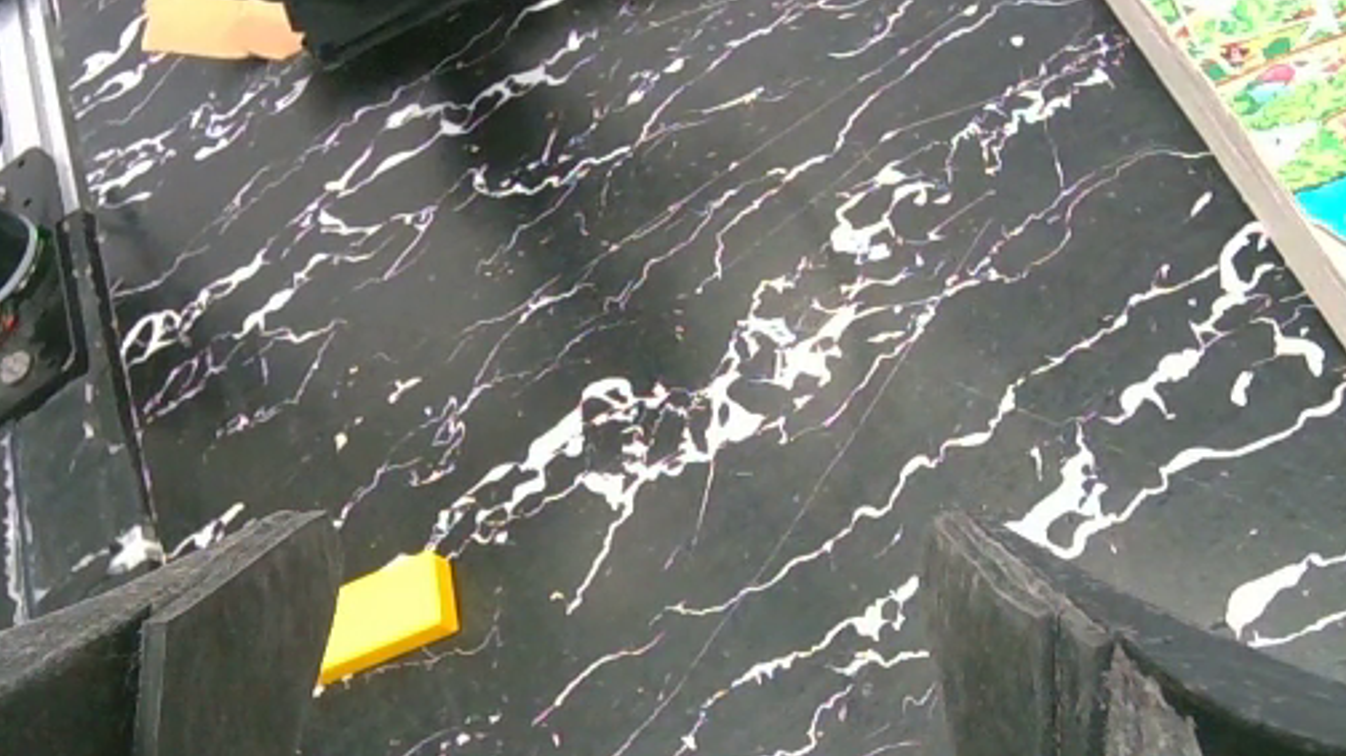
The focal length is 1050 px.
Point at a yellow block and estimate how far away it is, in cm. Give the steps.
Position in the image: (399, 607)
Opposite edges: (366, 574), (397, 653)
Apparent span = sqrt((397 - 366)**2 + (653 - 574)**2) = 85 px
Actual span ~ 3.3 cm
Distance from the camera = focal length * actual span / apparent span = 1050 * 3.3 / 85 = 40.8 cm
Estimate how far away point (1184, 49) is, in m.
0.340
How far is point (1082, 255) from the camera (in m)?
0.354
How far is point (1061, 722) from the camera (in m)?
0.101
